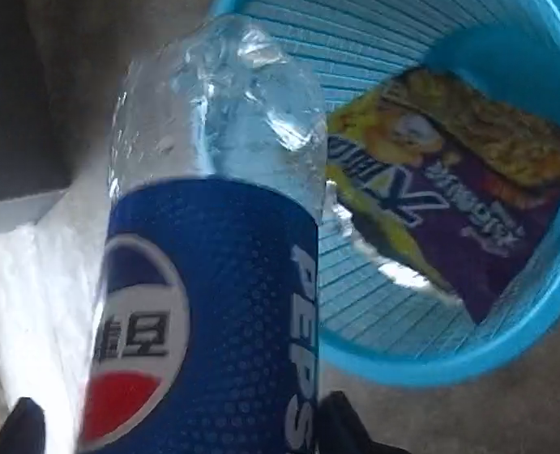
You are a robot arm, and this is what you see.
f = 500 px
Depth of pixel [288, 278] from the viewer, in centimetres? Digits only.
10.7

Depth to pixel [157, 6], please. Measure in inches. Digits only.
26.3

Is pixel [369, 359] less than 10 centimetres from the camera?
No

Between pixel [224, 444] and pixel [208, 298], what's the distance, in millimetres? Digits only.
29

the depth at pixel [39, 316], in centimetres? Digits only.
133.1

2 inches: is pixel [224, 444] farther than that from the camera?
Yes

